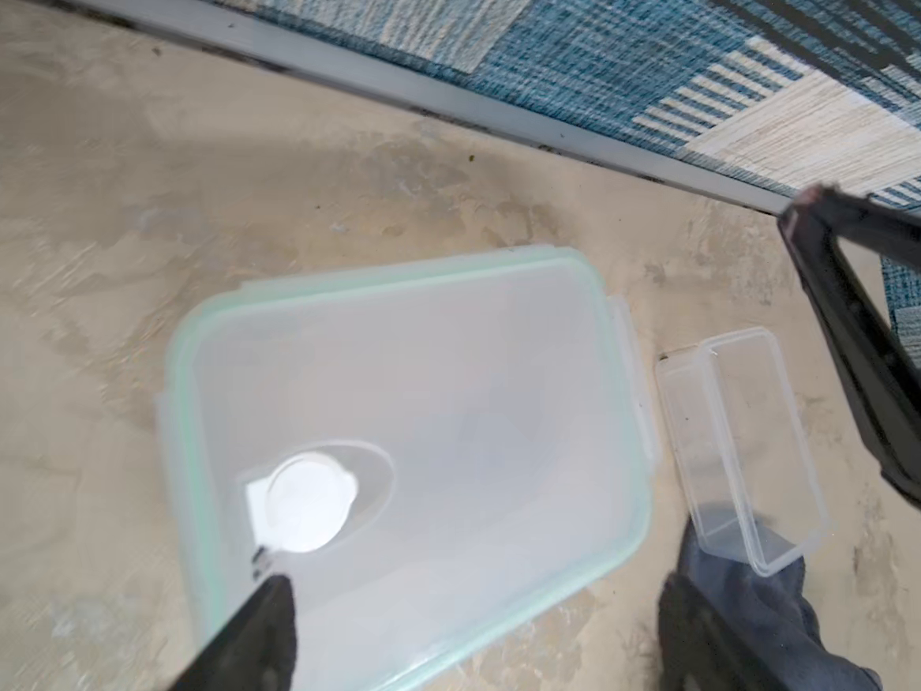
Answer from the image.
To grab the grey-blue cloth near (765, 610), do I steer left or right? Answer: right
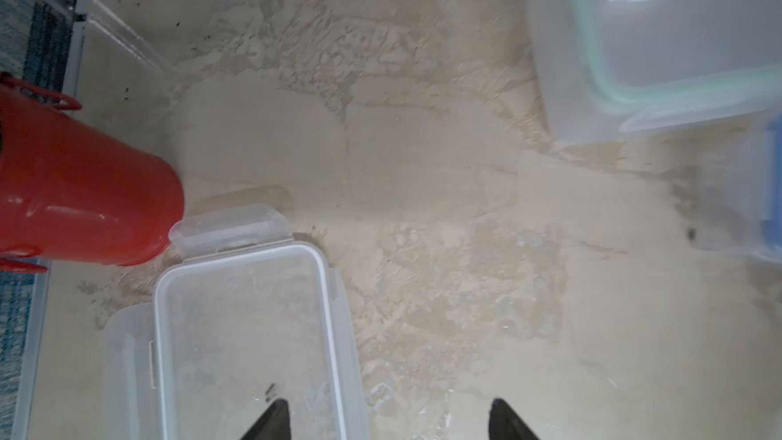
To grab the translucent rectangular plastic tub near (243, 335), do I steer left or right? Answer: left
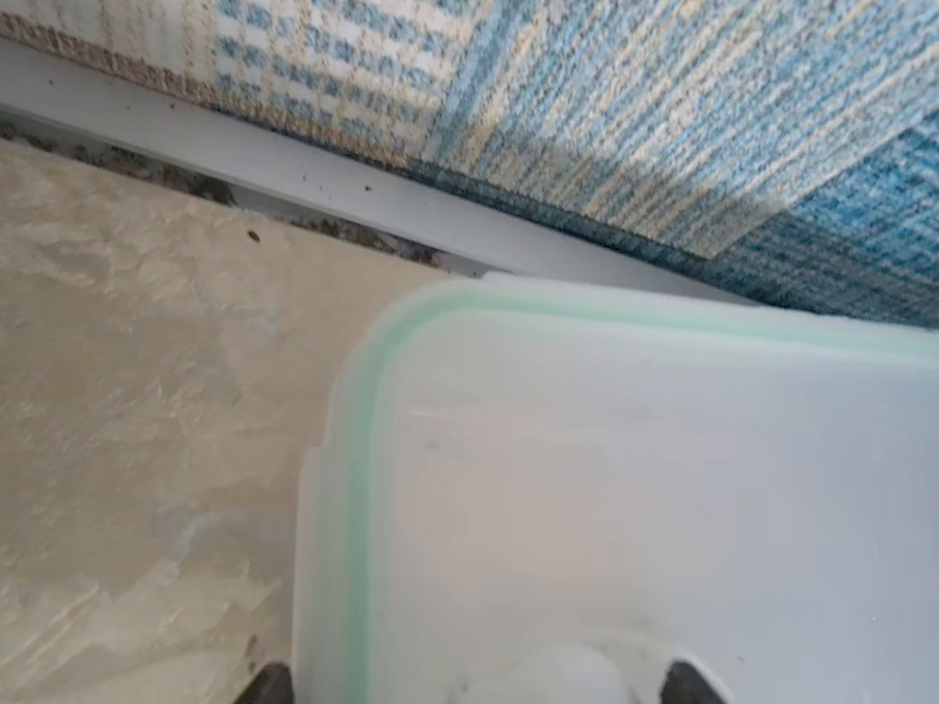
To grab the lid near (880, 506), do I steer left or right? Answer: right
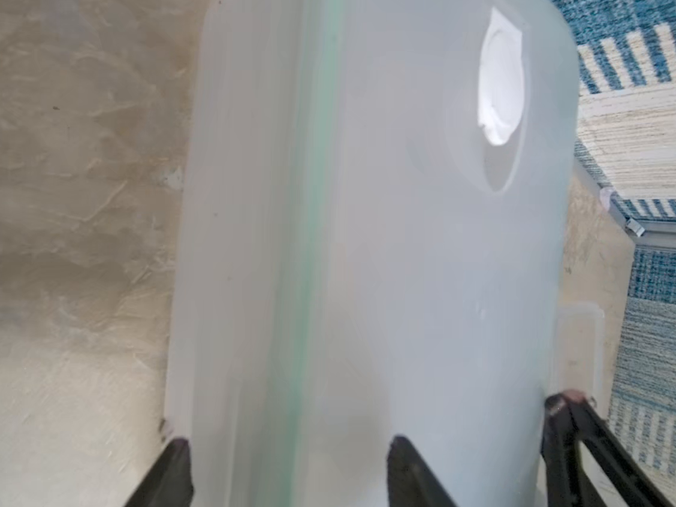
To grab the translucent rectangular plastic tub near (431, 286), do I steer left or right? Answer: right
